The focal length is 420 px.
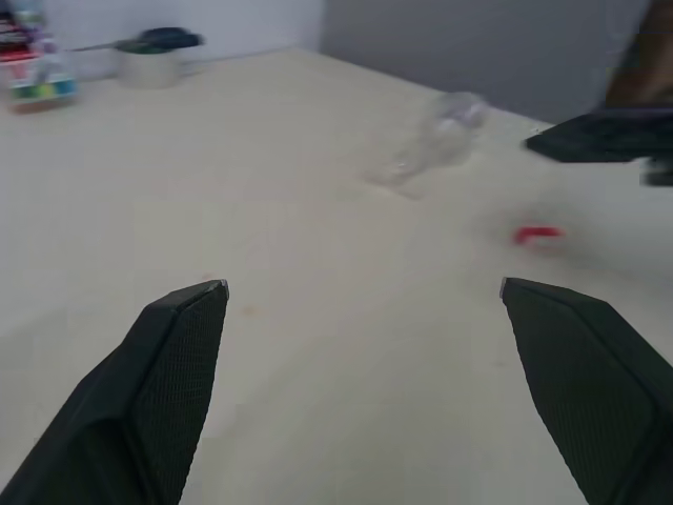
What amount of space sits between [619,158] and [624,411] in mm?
255

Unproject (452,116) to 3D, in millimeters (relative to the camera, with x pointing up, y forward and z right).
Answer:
(142, 422, 119)

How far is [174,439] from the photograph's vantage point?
0.069 meters

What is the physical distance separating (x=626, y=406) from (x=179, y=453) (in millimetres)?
72

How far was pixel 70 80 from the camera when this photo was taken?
46.5 centimetres

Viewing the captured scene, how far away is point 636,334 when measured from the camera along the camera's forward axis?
0.069 m

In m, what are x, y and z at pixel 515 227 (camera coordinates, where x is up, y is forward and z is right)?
(0.024, 0.361, 0.157)

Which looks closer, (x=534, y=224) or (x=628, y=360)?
(x=628, y=360)

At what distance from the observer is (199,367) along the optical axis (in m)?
0.082

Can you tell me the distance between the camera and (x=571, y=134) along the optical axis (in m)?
0.269

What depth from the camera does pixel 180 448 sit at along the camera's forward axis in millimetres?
71

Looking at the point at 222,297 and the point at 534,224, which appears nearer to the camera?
the point at 222,297

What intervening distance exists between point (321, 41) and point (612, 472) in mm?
933

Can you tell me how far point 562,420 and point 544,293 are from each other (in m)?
0.025

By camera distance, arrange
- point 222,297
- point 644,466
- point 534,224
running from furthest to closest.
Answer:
1. point 534,224
2. point 222,297
3. point 644,466

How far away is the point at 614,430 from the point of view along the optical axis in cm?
6.4

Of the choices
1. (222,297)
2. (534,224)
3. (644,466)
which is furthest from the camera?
(534,224)

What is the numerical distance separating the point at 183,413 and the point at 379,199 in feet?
1.061

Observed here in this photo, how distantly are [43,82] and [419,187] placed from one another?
42.2 centimetres

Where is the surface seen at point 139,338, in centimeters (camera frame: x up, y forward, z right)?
(-1.4, 6.9, -3.3)

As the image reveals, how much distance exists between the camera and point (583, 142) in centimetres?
26.5

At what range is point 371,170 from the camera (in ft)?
1.370

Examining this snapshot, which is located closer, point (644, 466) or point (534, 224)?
point (644, 466)
